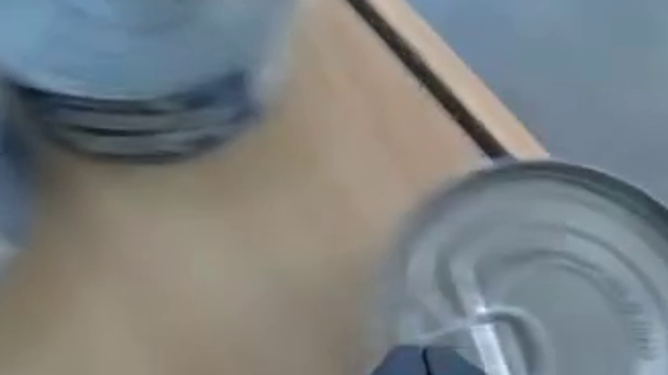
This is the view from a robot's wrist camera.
Query: How much depth separates the point at (408, 294) from the point at (559, 39)? (in millimeters) A rough figure will do.
Result: 762
Query: Is the point at (451, 106) more than 90 mm from where the picture was taken?
Result: Yes
Query: How far is the point at (642, 3) to the point at (559, 39)? (in millimeters) A rough figure will do.
Result: 154
Query: What's the range from the camera to the point at (347, 298)? (in millimeters) A rough figure will do.
Result: 172
Query: Estimate the distance between the camera and the point at (642, 3). (in millimeters) A rough figure will do.
Result: 948
Query: depth of the point at (174, 162)
(in millimeters) A rough figure will do.
Result: 187
Query: Work out how far the point at (614, 204) is from the camera's viewpoint. (in millimeters) A rough figure will do.
Result: 158
